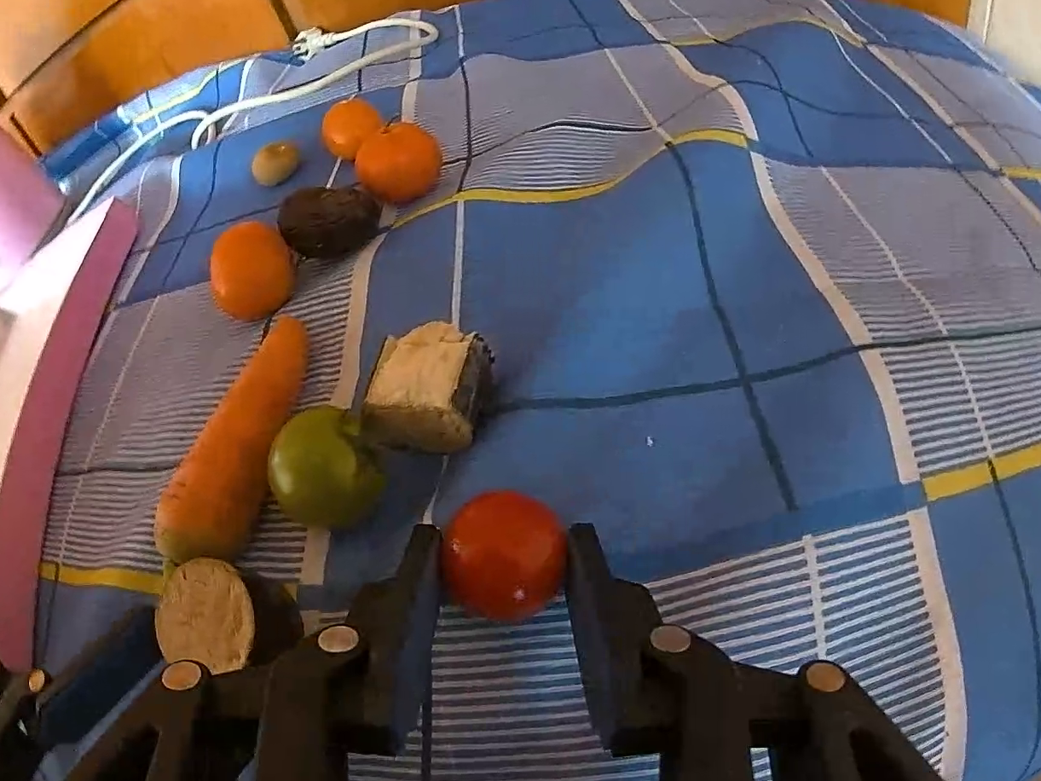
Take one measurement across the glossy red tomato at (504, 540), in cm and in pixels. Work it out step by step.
True size: about 2.9 cm
Edge pixels: (504, 490), (504, 621)
Size in pixels = 621 - 490 = 131 px
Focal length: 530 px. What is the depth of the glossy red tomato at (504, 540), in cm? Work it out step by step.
Depth = focal length * true size / size in pixels = 530 * 2.9 / 131 = 11.7 cm
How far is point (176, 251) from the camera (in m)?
0.253
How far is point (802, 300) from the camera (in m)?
0.148
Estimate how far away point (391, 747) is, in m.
0.064
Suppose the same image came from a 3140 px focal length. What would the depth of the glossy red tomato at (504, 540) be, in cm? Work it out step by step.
Depth = focal length * true size / size in pixels = 3140 * 2.9 / 131 = 69.5 cm
